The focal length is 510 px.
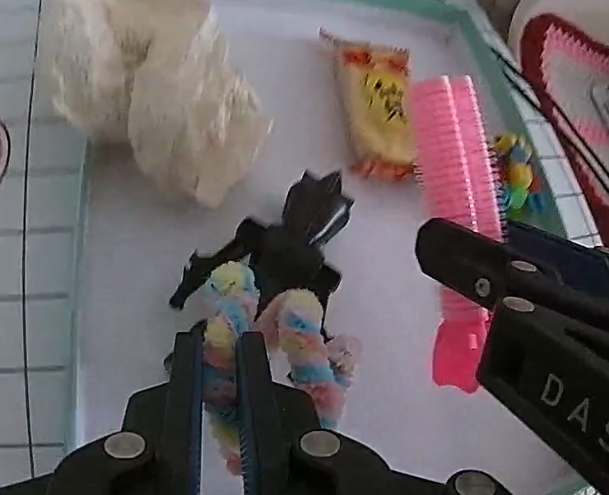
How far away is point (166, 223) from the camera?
0.671 ft

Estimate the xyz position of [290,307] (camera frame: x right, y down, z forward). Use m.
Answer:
(-0.003, 0.014, 0.119)

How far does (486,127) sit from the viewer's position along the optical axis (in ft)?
0.970

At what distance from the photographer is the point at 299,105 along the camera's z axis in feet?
0.833

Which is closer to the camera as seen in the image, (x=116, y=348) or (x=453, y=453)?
(x=116, y=348)

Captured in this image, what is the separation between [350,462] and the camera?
0.078m

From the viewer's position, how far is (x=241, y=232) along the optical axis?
0.192 m

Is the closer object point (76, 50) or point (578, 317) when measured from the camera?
point (578, 317)

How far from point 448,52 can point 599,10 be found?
0.579ft

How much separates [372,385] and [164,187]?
117 millimetres

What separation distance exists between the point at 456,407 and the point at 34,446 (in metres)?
0.175

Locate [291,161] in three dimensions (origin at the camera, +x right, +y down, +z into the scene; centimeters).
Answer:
(-0.6, -4.0, 23.7)

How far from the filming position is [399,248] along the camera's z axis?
0.776ft

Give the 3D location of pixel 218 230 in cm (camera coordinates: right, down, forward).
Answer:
(-3.6, -0.7, 21.1)

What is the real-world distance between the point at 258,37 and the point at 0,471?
9.81 inches

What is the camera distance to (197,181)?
183 millimetres

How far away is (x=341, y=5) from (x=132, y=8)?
146 mm

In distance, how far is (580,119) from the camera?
0.367 metres

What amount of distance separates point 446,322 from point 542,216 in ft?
0.401

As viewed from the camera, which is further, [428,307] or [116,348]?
[428,307]

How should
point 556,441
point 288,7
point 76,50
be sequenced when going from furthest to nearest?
point 288,7 > point 76,50 > point 556,441

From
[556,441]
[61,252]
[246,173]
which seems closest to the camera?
[556,441]

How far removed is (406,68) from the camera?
26.3 centimetres
